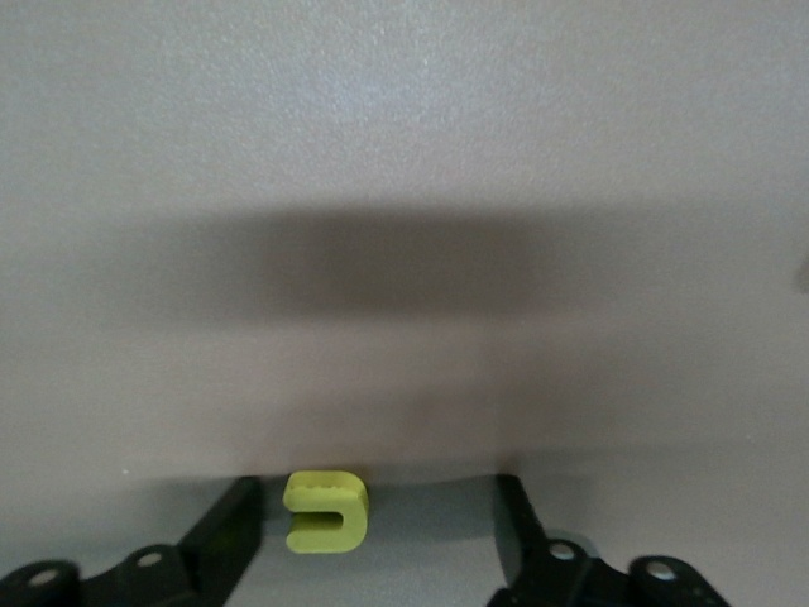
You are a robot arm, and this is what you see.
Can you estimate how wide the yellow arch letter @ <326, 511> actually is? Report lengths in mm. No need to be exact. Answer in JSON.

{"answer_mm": 23}

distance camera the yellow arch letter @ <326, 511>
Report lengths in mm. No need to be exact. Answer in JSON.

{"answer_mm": 149}

